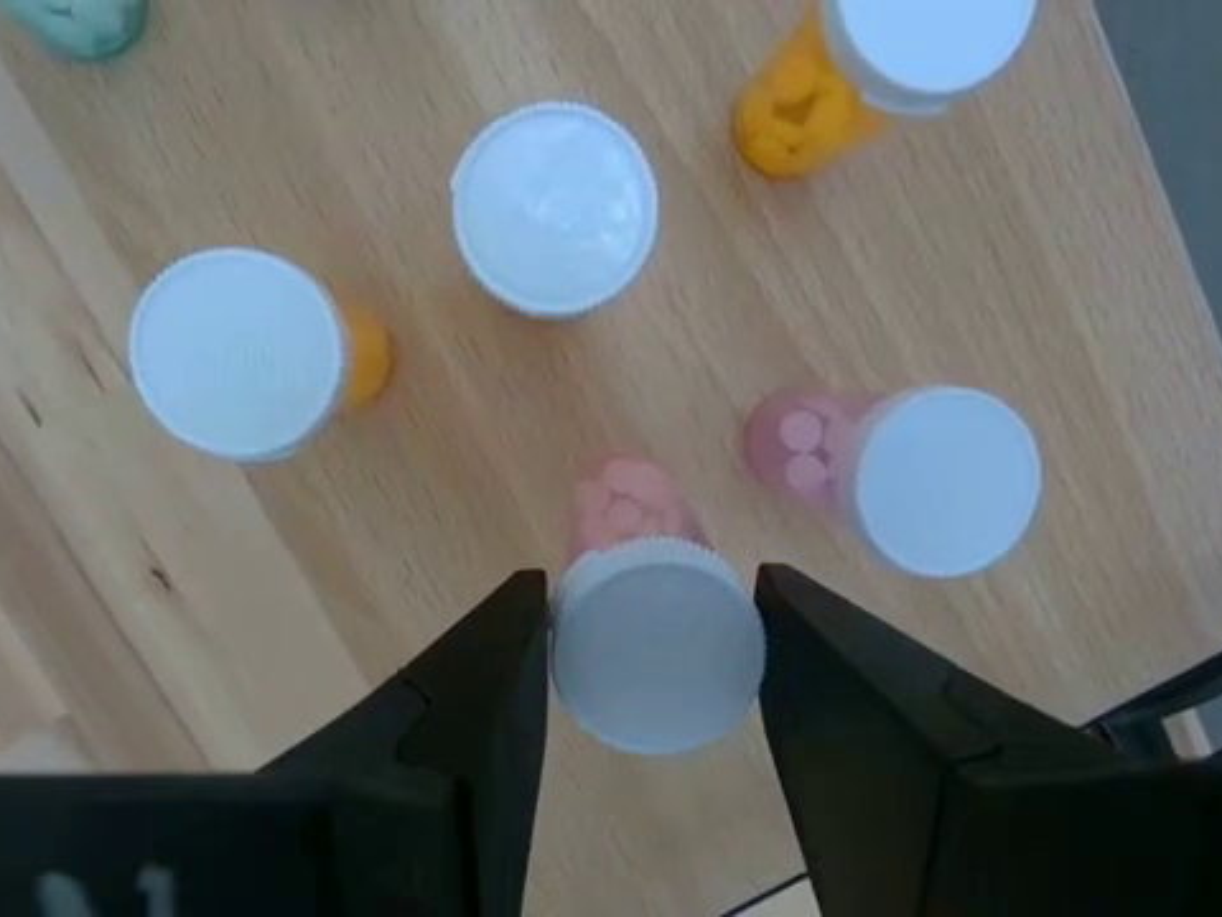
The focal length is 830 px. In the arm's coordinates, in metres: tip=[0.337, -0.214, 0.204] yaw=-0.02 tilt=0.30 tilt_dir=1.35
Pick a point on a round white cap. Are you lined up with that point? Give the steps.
Round white cap: at (235, 327)
Going straight down, the gripper lands at: (653, 601)
Gap right in the picture ≈ -0.053 m
Gap up in the picture ≈ 0.036 m
Picture right, in the arm's axes = (cos(yaw), sin(yaw)) = (cos(-0.02), sin(-0.02)) = (1.000, -0.020)
Picture up, in the arm's axes = (-sin(yaw), cos(yaw)) = (0.020, 1.000)
Move = gap right * picture right + gap up * picture up = -0.053 * (1.000, -0.020) + 0.036 * (0.020, 1.000) = (-0.052, 0.037) m
New position = tip + move = (0.337, -0.214) + (-0.052, 0.037) = (0.285, -0.177) m
Length of the move = sqrt((-0.052)^2 + 0.037^2) = 0.064 m
Lined up (within 0.02 m)? 0.064 >= 0.02, so no
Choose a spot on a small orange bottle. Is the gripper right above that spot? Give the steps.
Small orange bottle: at (879, 59)
Going straight down, the gripper lands at: (653, 601)
Gap right in the picture ≈ 0.028 m
Gap up in the picture ≈ 0.071 m
Picture right, in the arm's axes = (cos(yaw), sin(yaw)) = (cos(-0.02), sin(-0.02)) = (1.000, -0.020)
Picture up, in the arm's axes = (-sin(yaw), cos(yaw)) = (0.020, 1.000)
Move = gap right * picture right + gap up * picture up = 0.028 * (1.000, -0.020) + 0.071 * (0.020, 1.000) = (0.029, 0.070) m
New position = tip + move = (0.337, -0.214) + (0.029, 0.070) = (0.366, -0.144) m
Length of the move = sqrt(0.029^2 + 0.070^2) = 0.076 m
Lined up (within 0.02 m)? 0.076 >= 0.02, so no
